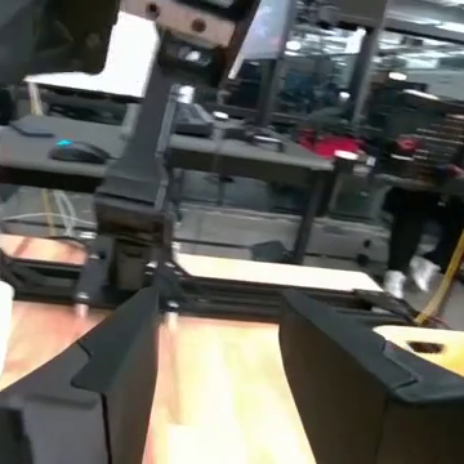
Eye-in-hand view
<question>From the fingertips, how far forward (along the gripper axis) is the yellow bin @ (462, 352)? [mm] Roughly is fine.</question>
<answer>254 mm</answer>
<question>How far must the arm move sideways so the gripper is aligned with the yellow bin @ (462, 352)? [mm] Roughly is fine.</question>
<answer>269 mm right</answer>
